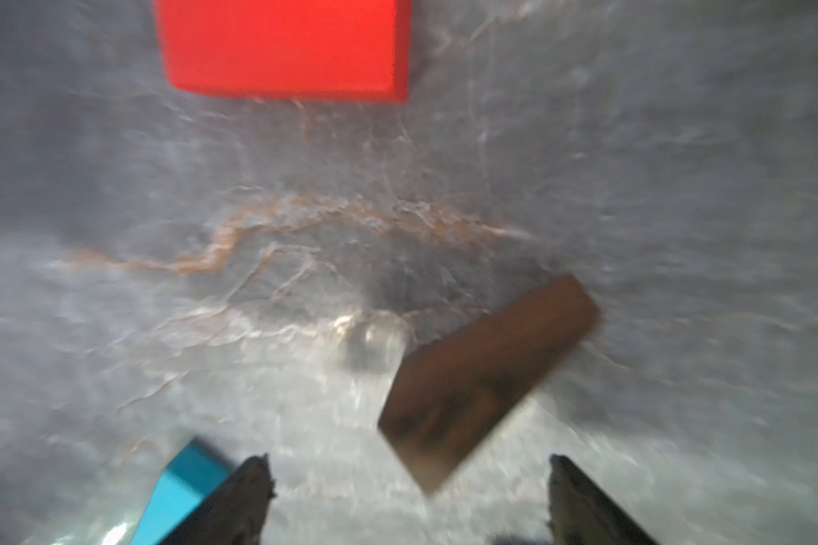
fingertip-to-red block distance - 11.1 cm
